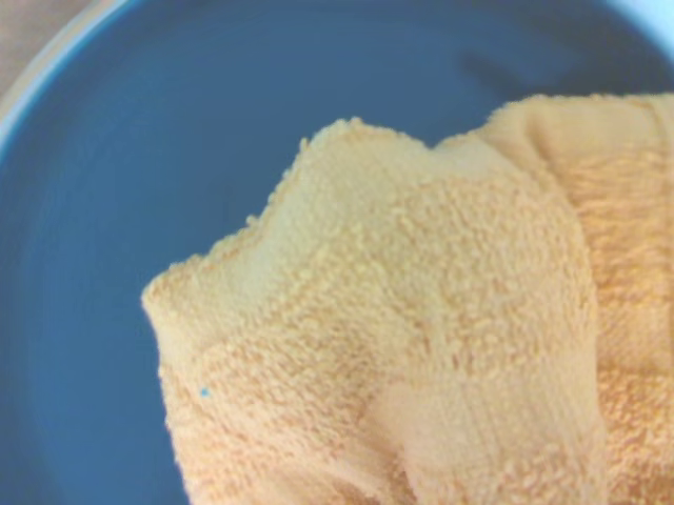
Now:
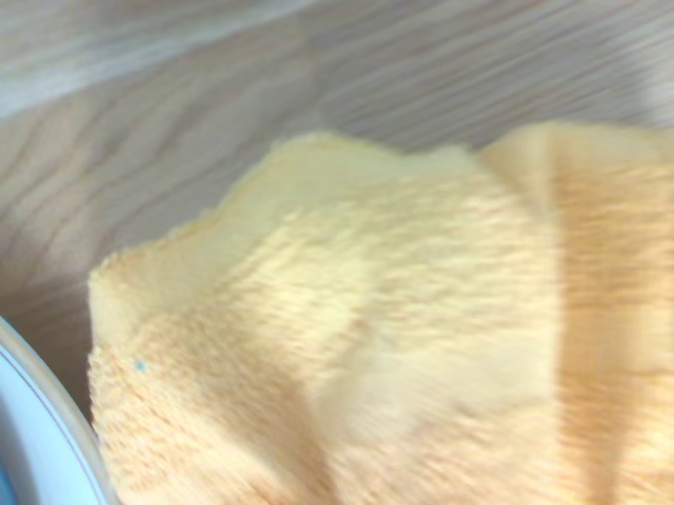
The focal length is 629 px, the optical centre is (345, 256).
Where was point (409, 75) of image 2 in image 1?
out of view
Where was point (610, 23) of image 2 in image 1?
out of view
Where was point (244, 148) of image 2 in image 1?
out of view
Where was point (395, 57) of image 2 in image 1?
out of view
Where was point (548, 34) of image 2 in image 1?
out of view
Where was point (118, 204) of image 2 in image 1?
out of view
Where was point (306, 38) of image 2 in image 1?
out of view
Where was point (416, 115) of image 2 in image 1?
out of view
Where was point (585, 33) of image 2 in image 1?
out of view
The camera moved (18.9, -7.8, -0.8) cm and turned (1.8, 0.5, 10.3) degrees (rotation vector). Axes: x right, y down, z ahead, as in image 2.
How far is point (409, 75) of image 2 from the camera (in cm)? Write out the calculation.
Match in image 1: out of view, so can't triangulate
Depth by eye: about 17.9 cm
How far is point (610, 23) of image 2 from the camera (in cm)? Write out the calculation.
Match in image 1: out of view, so can't triangulate
Depth by eye: about 17.5 cm
